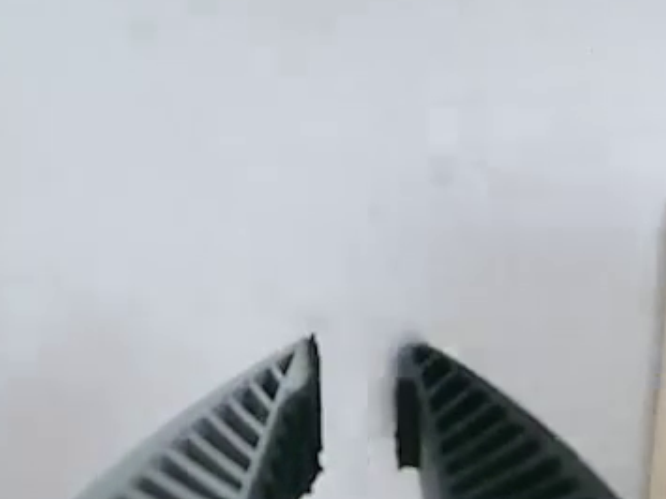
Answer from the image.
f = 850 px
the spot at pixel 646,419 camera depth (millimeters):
245
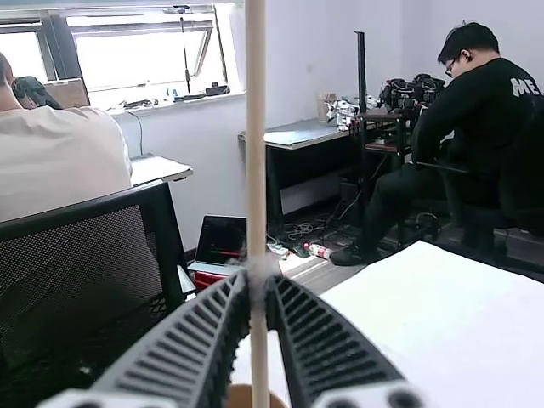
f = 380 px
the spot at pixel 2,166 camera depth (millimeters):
685
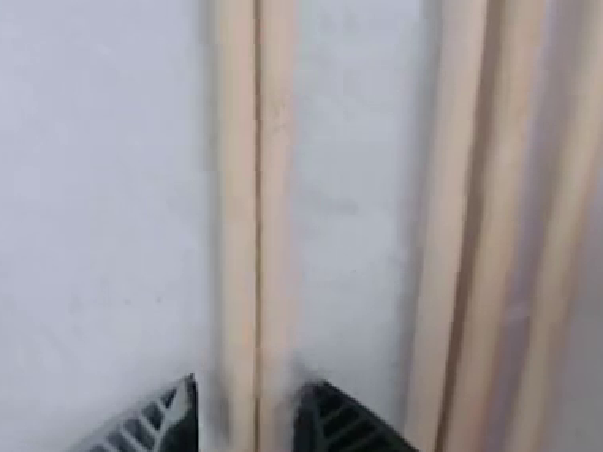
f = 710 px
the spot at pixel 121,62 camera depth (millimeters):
115
